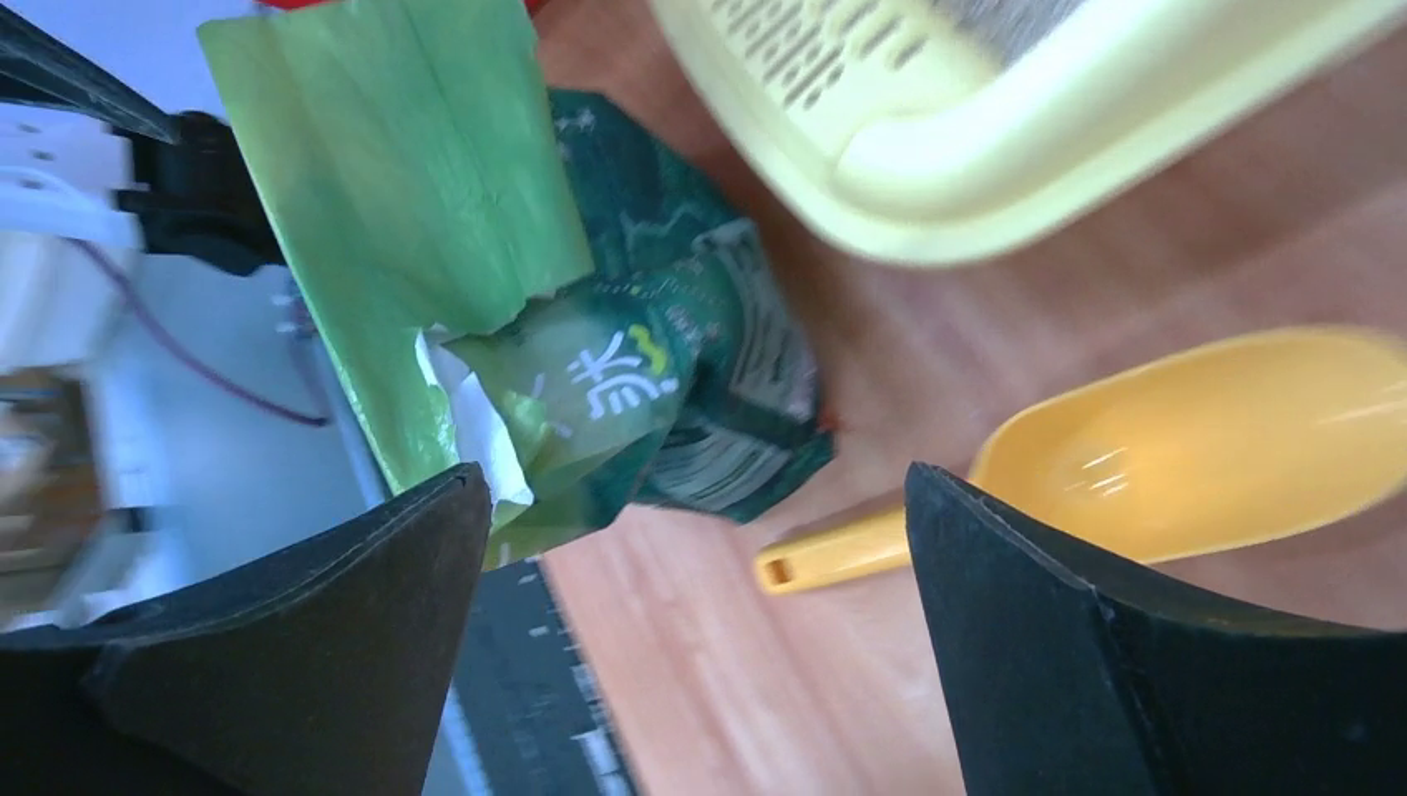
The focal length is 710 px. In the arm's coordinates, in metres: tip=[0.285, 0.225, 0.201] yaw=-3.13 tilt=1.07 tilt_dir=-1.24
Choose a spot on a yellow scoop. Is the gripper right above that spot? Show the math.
Yellow scoop: pixel (1228, 446)
Where the gripper would land: (899, 473)
Offset right in the image ≈ 0.111 m
Offset up in the image ≈ 0.008 m
Image right, in the arm's axes = (cos(yaw), sin(yaw)) = (cos(-3.13), sin(-3.13)) = (-1.000, -0.012)
Image up, in the arm's axes = (-sin(yaw), cos(yaw)) = (0.012, -1.000)
Move = offset right × image right + offset up × image up = 0.111 × (-1.000, -0.012) + 0.008 × (0.012, -1.000) = (-0.111, -0.009) m
Target = tip + move = (0.285, 0.225) + (-0.111, -0.009) = (0.174, 0.216) m
Length of the move = √((-0.111)² + (-0.009)²) = 0.111 m
Lined up (within 0.02 m)? 0.111 ≥ 0.02, so no
